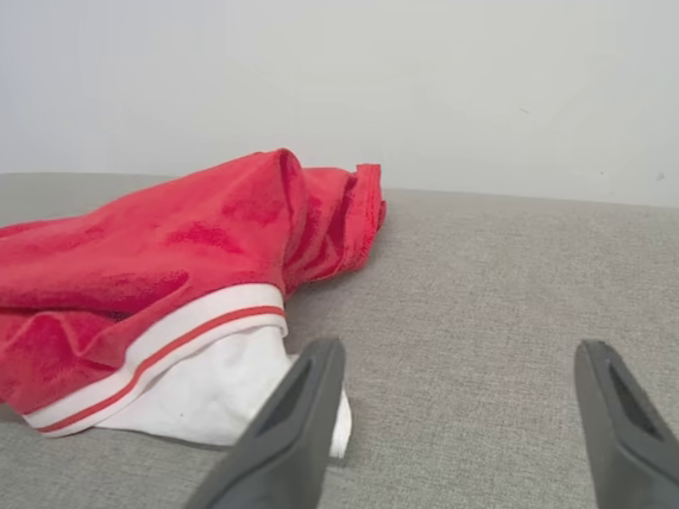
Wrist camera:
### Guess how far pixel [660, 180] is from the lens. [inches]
23.9

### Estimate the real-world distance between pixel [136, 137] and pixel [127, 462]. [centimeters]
64.8

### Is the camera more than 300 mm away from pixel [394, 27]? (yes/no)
Yes.

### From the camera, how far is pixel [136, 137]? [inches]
33.1

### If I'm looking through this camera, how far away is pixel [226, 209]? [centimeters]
28.3

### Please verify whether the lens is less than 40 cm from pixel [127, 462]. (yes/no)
Yes.

